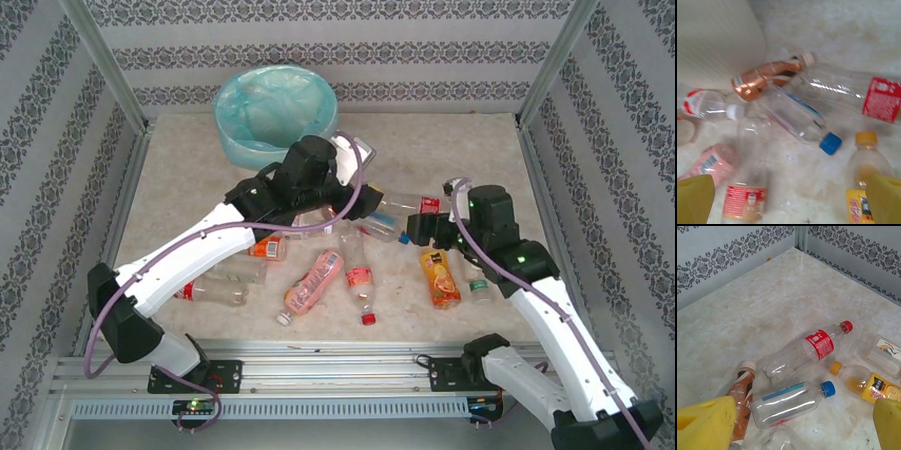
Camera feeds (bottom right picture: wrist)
1. Please estimate the fingertips' distance from the red-labelled bottle at [811, 348].
A) 30.5 centimeters
B) 69.0 centimeters
C) 20.2 centimeters
D) 45.8 centimeters
A
2. Please estimate the fingertips' distance from the orange juice bottle at [869, 384].
A) 47.8 centimeters
B) 29.6 centimeters
B
3. Please estimate the fingertips' distance from the brown bottle at [741, 394].
A) 13.9 centimeters
B) 119.5 centimeters
C) 28.5 centimeters
D) 58.3 centimeters
C
